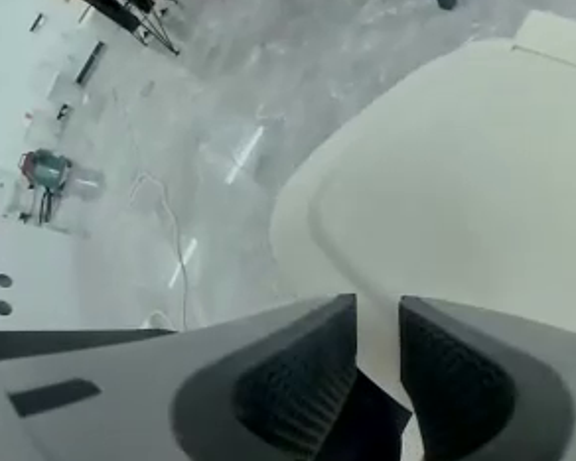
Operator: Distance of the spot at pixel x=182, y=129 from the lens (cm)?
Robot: Depth: 133.3 centimetres.
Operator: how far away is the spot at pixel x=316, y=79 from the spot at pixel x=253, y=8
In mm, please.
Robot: About 757 millimetres.
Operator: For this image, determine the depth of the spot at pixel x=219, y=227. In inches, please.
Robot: About 39.7 inches from the camera.
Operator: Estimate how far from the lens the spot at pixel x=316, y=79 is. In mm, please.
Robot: About 852 millimetres from the camera.
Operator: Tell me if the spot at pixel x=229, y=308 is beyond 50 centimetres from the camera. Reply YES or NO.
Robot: YES.
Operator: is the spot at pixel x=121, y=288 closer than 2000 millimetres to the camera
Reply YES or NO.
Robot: YES.
